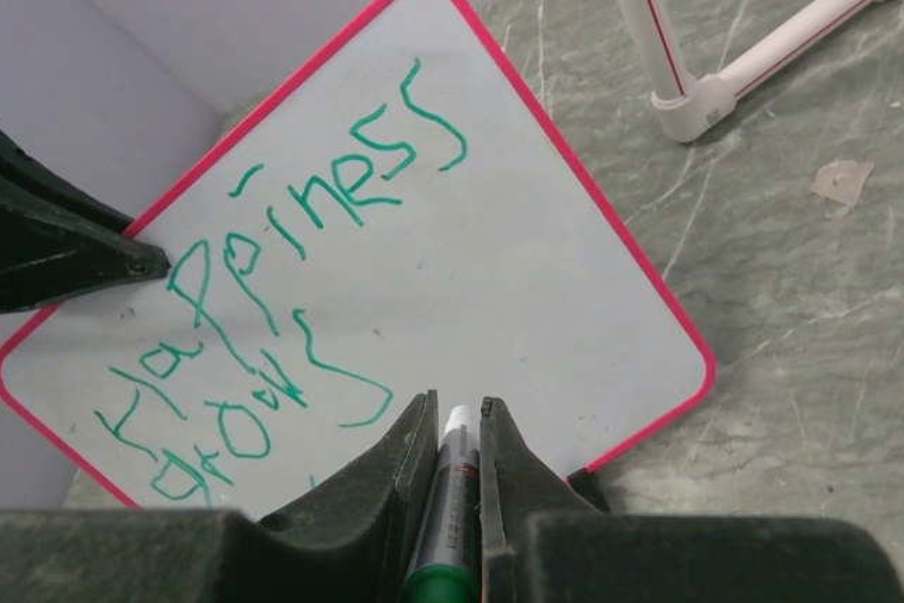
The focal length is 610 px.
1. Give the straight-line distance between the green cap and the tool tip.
0.072 m
